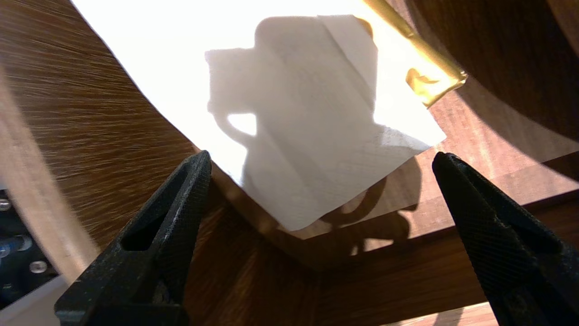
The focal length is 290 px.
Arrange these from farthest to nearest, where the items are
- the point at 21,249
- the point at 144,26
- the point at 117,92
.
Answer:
1. the point at 21,249
2. the point at 117,92
3. the point at 144,26

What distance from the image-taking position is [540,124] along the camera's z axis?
0.163 metres

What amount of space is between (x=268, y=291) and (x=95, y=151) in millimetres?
116

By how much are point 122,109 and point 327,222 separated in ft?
0.471

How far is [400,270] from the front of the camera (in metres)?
0.172

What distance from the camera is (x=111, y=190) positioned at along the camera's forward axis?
133 mm

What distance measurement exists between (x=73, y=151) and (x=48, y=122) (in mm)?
14

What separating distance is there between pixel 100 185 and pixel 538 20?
0.237 metres

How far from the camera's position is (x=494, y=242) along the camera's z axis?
0.249ft

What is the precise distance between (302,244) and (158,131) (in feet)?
0.402

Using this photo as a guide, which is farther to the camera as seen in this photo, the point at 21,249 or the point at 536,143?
the point at 21,249

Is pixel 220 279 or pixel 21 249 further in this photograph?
pixel 21 249

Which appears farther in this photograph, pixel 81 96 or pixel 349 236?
pixel 349 236

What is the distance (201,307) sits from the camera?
0.438ft

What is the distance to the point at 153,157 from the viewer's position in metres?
0.168

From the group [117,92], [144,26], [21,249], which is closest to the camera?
[144,26]

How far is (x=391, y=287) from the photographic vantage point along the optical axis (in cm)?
16.3

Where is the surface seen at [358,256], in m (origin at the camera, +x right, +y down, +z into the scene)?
(0.047, 0.064, 0.202)

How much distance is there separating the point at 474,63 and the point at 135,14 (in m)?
0.173

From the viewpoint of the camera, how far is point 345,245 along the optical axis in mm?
203

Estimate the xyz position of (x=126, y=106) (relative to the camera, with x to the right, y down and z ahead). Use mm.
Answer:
(-92, -32, 162)

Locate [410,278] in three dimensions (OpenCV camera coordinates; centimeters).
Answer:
(6.7, 6.3, 16.2)

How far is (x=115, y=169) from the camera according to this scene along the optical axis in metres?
0.140
